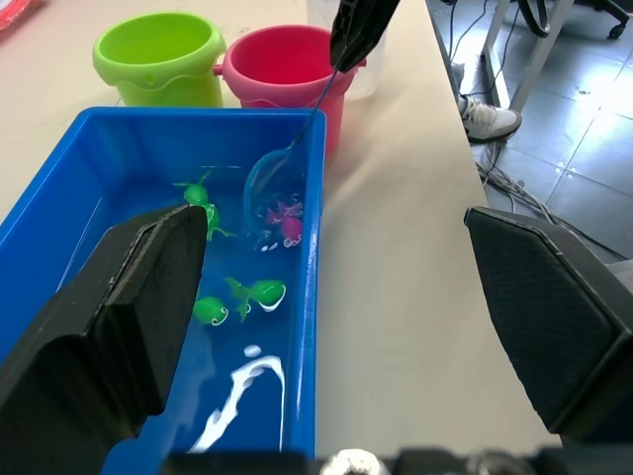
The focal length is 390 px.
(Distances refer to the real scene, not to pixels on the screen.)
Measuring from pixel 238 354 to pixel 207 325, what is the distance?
3.1 centimetres

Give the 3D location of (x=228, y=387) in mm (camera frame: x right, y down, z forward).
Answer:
(-52, 90, 231)

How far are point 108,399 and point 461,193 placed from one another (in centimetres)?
34.3

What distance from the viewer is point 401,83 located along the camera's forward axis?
47.2 centimetres

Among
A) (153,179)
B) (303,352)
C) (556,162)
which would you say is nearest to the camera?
(303,352)

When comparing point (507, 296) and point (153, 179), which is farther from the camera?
point (153, 179)

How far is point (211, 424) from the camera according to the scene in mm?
220

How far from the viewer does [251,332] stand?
250mm

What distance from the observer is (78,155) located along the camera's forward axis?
28.7 cm

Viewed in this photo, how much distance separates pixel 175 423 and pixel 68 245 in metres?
0.153

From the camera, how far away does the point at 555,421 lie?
6.9cm

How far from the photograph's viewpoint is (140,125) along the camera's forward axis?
304mm

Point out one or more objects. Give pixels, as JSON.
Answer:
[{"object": "net", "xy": [269, 182]}, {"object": "clear cup", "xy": [365, 81]}]

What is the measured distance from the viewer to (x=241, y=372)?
0.236m

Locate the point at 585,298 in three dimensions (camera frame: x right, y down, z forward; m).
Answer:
(0.042, 0.010, 0.061)

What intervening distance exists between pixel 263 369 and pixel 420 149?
271 mm

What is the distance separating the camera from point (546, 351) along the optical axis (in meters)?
0.071

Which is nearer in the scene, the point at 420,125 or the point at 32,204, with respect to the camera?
the point at 32,204
